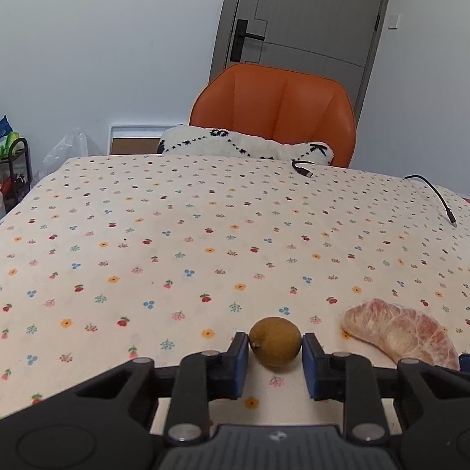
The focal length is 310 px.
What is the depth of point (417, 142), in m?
1.275
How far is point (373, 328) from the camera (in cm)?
19.1
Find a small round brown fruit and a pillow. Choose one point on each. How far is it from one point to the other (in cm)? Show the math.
Small round brown fruit: pixel (274, 337), depth ≈ 15.2 cm
Pillow: pixel (183, 139), depth ≈ 76.7 cm
Gap in the image plane ≈ 45.1 cm
Depth gap = 76.7 − 15.2 = 61.5 cm
Total distance = √(gap in the image plane² + depth gap²) = √(45.1² + 61.5²) = 76.3 cm
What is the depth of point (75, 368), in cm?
13.7
